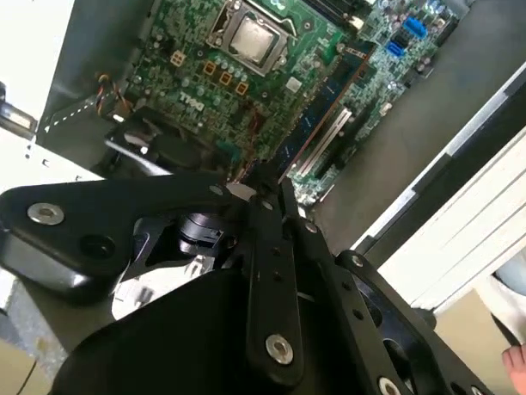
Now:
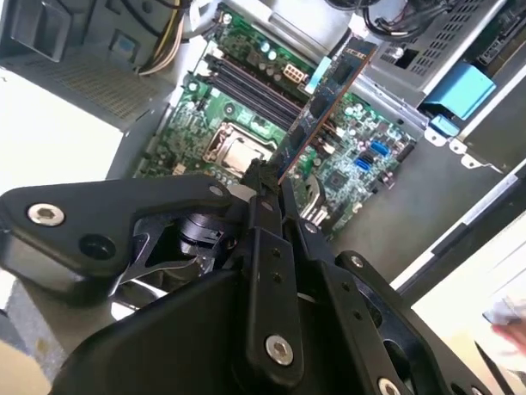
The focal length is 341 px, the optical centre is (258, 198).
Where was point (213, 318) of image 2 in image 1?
on the gripper
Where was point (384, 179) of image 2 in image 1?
[419, 68]
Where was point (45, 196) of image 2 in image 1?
on the gripper
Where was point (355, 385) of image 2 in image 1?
on the gripper
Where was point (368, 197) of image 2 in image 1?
[398, 96]
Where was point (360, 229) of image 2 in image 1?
[389, 133]
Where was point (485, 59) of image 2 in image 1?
out of view
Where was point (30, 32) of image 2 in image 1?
out of view
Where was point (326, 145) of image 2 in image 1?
[353, 19]
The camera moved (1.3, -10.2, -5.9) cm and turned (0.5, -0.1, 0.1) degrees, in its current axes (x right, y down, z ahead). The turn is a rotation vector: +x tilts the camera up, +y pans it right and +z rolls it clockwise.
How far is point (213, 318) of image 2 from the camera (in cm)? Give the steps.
Match in image 1: it moves with the camera, so can't triangulate
Estimated depth ~ 7.1 cm
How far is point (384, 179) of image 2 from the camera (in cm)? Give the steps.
Match in image 1: (419, 68)
Lens distortion: small
Corrected for the turn = (419, 68) rotated by (-0.5, 0.1, -0.1) degrees = (419, 71)
Disparity in y = 71 - 179 = -108 px
Pixels from centre = 71 - 198 = -127 px
Depth = (focal length * move down - pixels from centre * move ahead) / disparity = (341 * (-10.2) - (-127) * (-5.9)) / (-108) = (-3478.2 - 749.3) / (-108) = -4227.5 / (-108) = 39.1 cm
